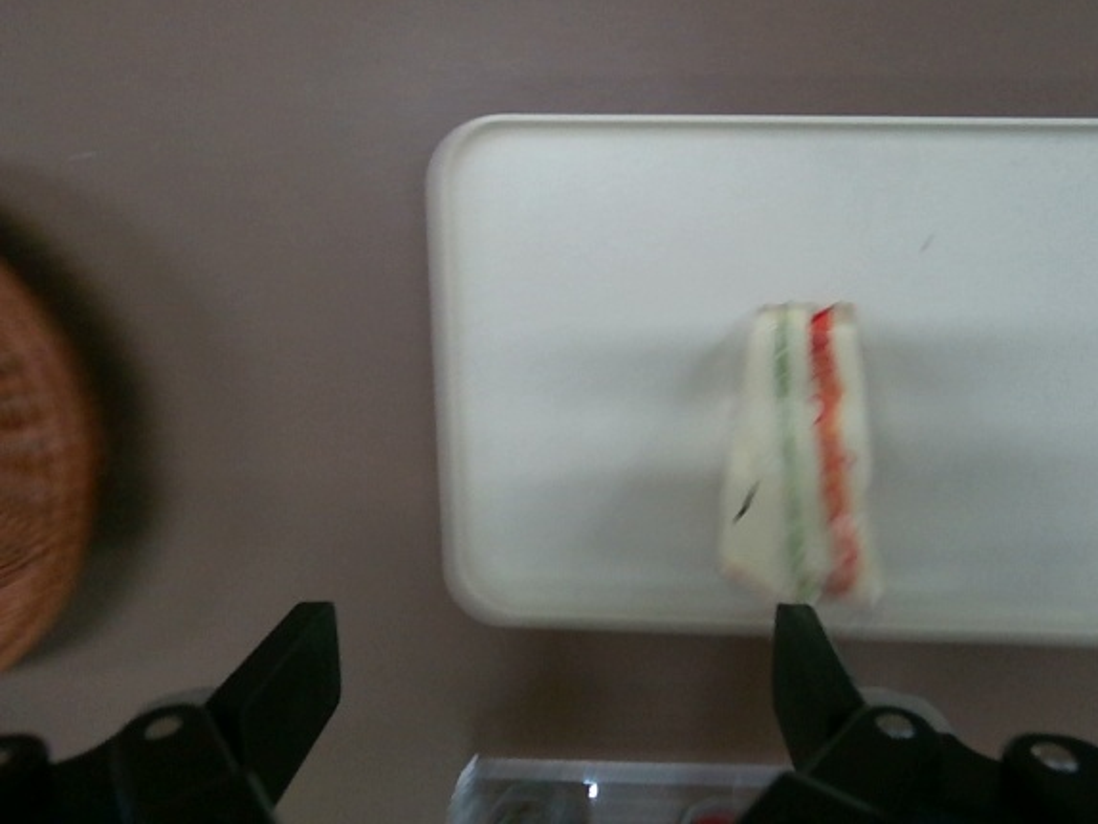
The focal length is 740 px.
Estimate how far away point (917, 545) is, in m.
0.388
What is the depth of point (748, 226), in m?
0.357
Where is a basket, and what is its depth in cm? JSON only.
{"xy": [39, 461], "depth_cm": 36.0}
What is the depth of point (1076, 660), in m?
0.397
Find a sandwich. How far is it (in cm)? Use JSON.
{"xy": [804, 455], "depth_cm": 37.9}
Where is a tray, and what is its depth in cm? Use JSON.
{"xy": [574, 289], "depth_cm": 36.8}
